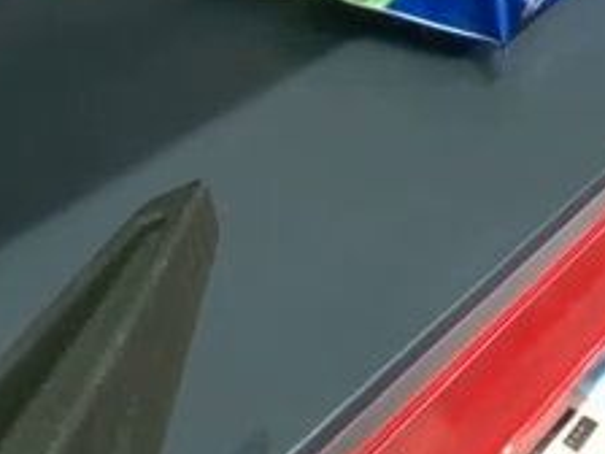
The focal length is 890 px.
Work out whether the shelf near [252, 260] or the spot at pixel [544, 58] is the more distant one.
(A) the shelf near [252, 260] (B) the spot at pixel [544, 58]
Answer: (B)
